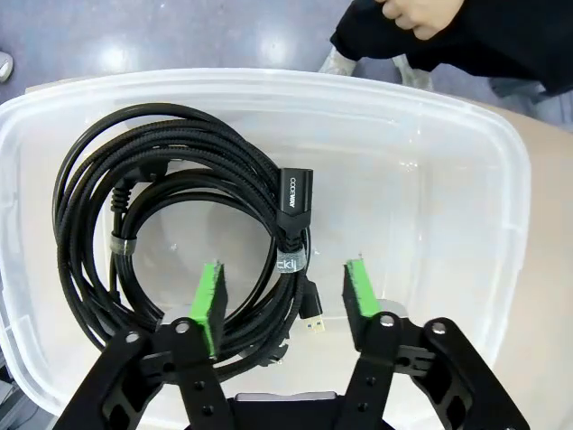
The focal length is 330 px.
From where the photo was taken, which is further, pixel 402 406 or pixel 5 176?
pixel 402 406

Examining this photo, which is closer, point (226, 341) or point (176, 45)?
point (226, 341)

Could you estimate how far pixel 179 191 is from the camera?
0.759ft

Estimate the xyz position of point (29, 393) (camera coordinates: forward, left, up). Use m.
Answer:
(0.152, 0.181, -0.124)

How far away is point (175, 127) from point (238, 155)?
3.8 centimetres

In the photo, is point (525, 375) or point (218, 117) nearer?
point (218, 117)

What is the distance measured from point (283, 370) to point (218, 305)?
18.8cm

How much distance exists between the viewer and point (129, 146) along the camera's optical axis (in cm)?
16.0

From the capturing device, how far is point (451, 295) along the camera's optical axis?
8.39 inches

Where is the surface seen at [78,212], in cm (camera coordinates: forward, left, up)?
(16.1, 11.8, 0.2)

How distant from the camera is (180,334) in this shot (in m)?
0.10

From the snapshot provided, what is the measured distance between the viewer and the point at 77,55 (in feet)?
3.35

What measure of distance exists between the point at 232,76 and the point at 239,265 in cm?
15.8

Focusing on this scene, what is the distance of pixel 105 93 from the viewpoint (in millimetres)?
140

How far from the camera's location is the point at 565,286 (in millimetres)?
297

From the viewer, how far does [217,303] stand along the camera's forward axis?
0.437ft

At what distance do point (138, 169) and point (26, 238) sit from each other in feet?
0.57

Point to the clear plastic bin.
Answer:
[268,81]
